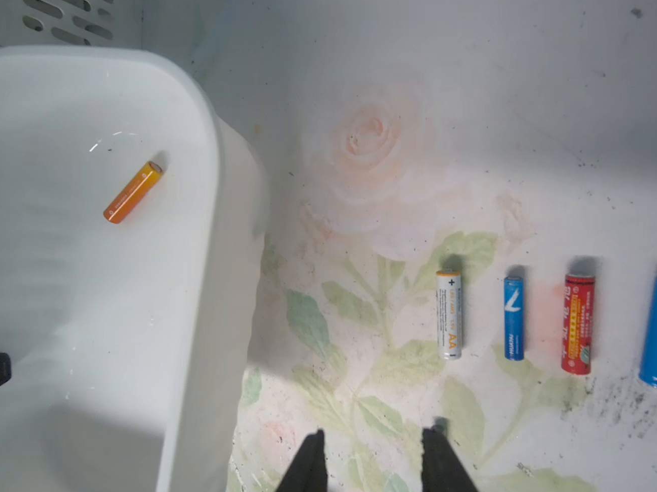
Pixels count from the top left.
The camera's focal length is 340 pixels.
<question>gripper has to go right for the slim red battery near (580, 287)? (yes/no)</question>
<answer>Yes.</answer>
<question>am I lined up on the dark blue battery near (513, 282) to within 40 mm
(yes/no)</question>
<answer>No.</answer>
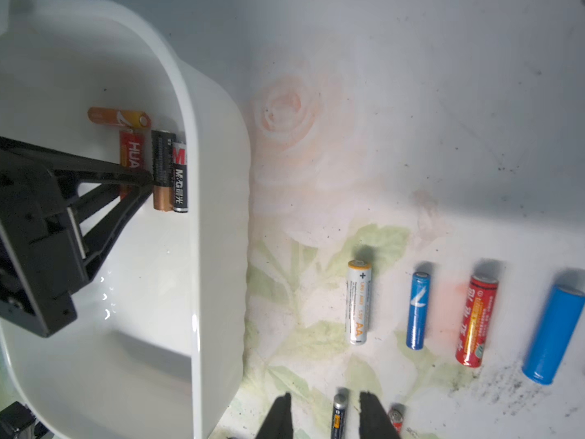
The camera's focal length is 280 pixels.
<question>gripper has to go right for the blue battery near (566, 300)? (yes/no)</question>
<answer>Yes.</answer>
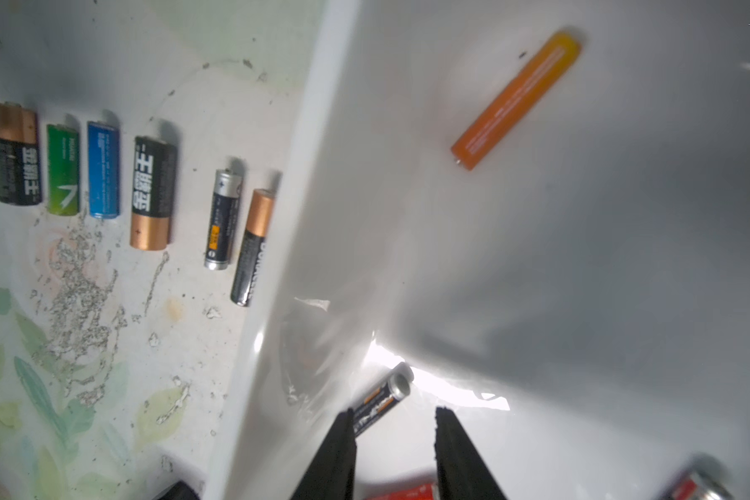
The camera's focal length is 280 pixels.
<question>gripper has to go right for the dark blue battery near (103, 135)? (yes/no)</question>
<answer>No.</answer>
